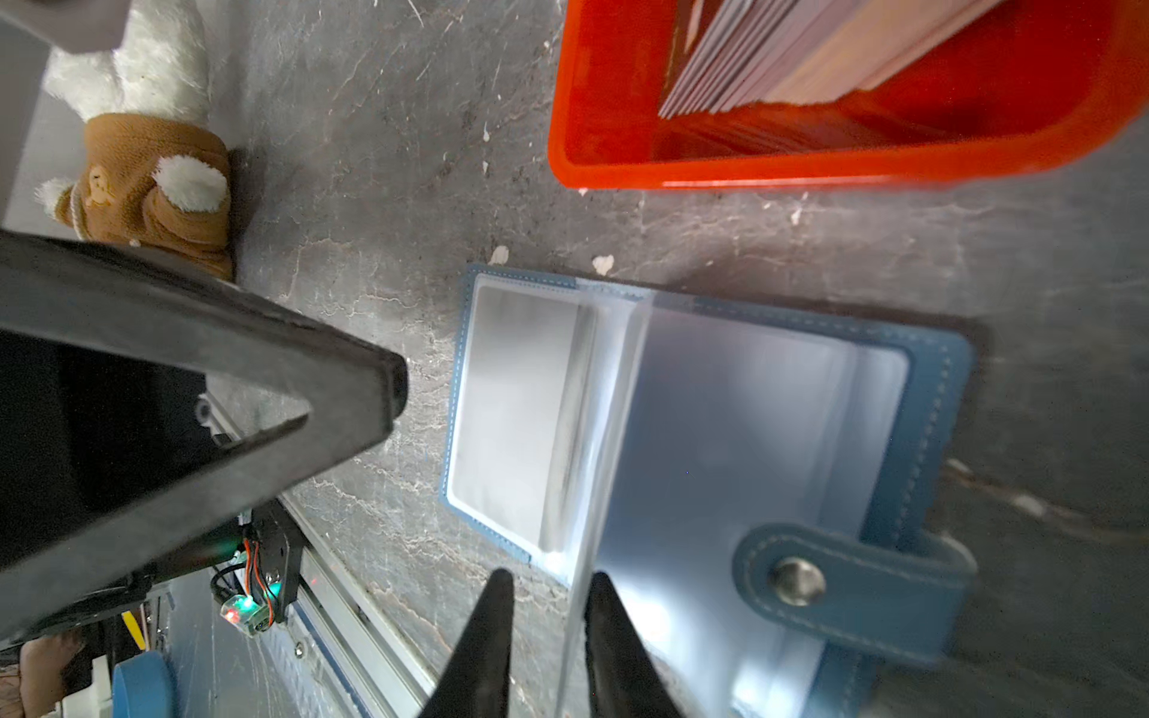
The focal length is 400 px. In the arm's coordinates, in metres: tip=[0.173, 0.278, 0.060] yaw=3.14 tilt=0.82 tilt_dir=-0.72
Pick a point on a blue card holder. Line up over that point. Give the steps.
Blue card holder: pixel (688, 444)
Going straight down, the gripper lands at: (628, 533)
Error right in the picture ≈ 0.020 m
Error up in the picture ≈ 0.028 m
Picture right, in the arm's axes = (cos(yaw), sin(yaw)) = (cos(3.14), sin(3.14)) = (-1.000, 0.002)
Picture up, in the arm's axes = (-sin(yaw), cos(yaw)) = (-0.002, -1.000)
Move = error right × picture right + error up × picture up = 0.020 × (-1.000, 0.002) + 0.028 × (-0.002, -1.000) = (-0.020, -0.028) m
New position = tip + move = (0.173, 0.278) + (-0.020, -0.028) = (0.153, 0.250) m
Length of the move = √((-0.020)² + (-0.028)²) = 0.034 m
Lined up already (within 0.02 m)? 0.034 ≥ 0.02, so no
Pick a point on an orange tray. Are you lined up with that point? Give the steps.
Orange tray: pixel (1015, 66)
Going straight down, the gripper lands at: (628, 533)
Error right in the picture ≈ 0.086 m
Error up in the picture ≈ 0.106 m
Picture right, in the arm's axes = (cos(yaw), sin(yaw)) = (cos(3.14), sin(3.14)) = (-1.000, 0.002)
Picture up, in the arm's axes = (-sin(yaw), cos(yaw)) = (-0.002, -1.000)
Move = error right × picture right + error up × picture up = 0.086 × (-1.000, 0.002) + 0.106 × (-0.002, -1.000) = (-0.086, -0.106) m
New position = tip + move = (0.173, 0.278) + (-0.086, -0.106) = (0.087, 0.172) m
Length of the move = √((-0.086)² + (-0.106)²) = 0.136 m
Lined up (within 0.02 m)? 0.136 ≥ 0.02, so no
